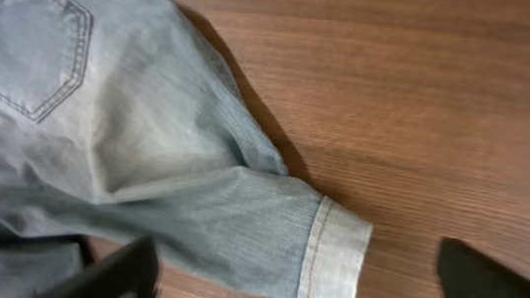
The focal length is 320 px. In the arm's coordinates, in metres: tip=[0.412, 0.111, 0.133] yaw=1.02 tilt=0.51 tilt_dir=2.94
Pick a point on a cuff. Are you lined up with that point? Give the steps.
Cuff: pixel (339, 232)
Going straight down, the gripper lands at: (342, 191)
Gap right in the picture ≈ 0.000 m
Gap up in the picture ≈ -0.023 m
Picture right, in the arm's axes = (cos(yaw), sin(yaw)) = (cos(1.02), sin(1.02)) = (0.523, 0.852)
Picture up, in the arm's axes = (-sin(yaw), cos(yaw)) = (-0.852, 0.523)
Move = gap right * picture right + gap up * picture up = 0.000 * (0.523, 0.852) + (-0.023) * (-0.852, 0.523) = (0.020, -0.012) m
New position = tip + move = (0.412, 0.111) + (0.020, -0.012) = (0.432, 0.099) m
Distance to move = sqrt(0.020^2 + (-0.012)^2) = 0.023 m
Lined up (within 0.02 m)? 0.023 >= 0.02, so no
